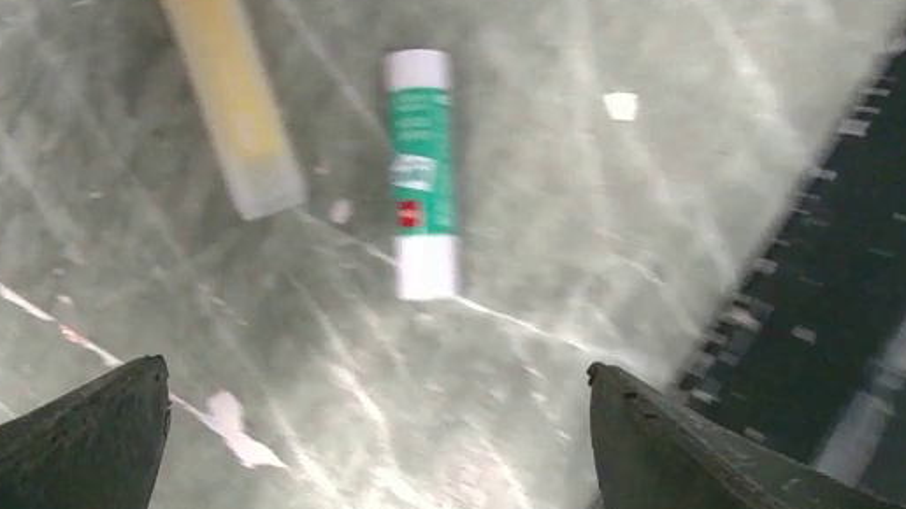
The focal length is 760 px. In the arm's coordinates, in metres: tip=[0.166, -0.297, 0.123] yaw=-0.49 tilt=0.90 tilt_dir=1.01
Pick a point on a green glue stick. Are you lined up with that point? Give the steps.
Green glue stick: at (417, 71)
Going straight down, the gripper lands at: (358, 340)
Offset right in the picture ≈ 0.016 m
Offset up in the picture ≈ 0.088 m
Picture right, in the arm's axes = (cos(yaw), sin(yaw)) = (cos(-0.49), sin(-0.49)) = (0.882, -0.471)
Picture up, in the arm's axes = (-sin(yaw), cos(yaw)) = (0.471, 0.882)
Move = offset right · picture right + offset up · picture up = 0.016 · (0.882, -0.471) + 0.088 · (0.471, 0.882) = (0.056, 0.070) m
Target = tip + move = (0.166, -0.297) + (0.056, 0.070) = (0.222, -0.227) m
Length of the move = √(0.056² + 0.070²) = 0.090 m
Lined up (within 0.02 m)? 0.090 ≥ 0.02, so no
